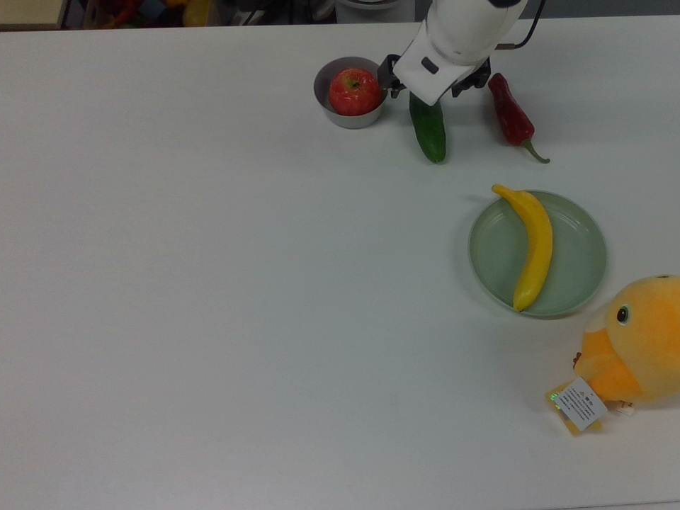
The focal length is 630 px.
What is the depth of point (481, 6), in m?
0.614
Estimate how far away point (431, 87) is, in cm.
73.4
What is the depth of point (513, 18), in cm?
64.1
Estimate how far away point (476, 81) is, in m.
0.891
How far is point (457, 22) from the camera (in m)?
0.650
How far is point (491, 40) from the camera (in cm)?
67.4
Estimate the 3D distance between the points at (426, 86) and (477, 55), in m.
0.067
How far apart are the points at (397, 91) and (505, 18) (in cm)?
29.5
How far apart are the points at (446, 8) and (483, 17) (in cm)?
4.8
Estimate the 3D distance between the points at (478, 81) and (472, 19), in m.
0.251
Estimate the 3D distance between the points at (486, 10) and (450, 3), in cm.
4.4
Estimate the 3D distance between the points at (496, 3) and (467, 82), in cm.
29.2
